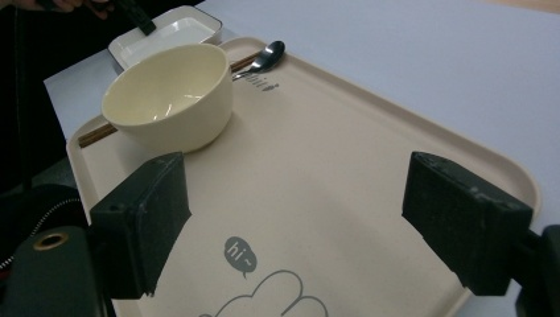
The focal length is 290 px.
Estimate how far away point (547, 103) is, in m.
0.237
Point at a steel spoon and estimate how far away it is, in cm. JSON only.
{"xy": [271, 54], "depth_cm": 34.5}
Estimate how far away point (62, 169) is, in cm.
122.7
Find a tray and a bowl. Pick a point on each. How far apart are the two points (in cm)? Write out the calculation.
Tray: at (185, 25), depth ≈ 48.8 cm
Bowl: at (168, 99), depth ≈ 31.8 cm
Gap across the image ≈ 16.5 cm
Depth gap = 48.8 - 31.8 = 17.0 cm
Total distance = sqrt(gap across the image^2 + depth gap^2) = sqrt(16.5^2 + 17.0^2) = 23.7 cm
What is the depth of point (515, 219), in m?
0.065
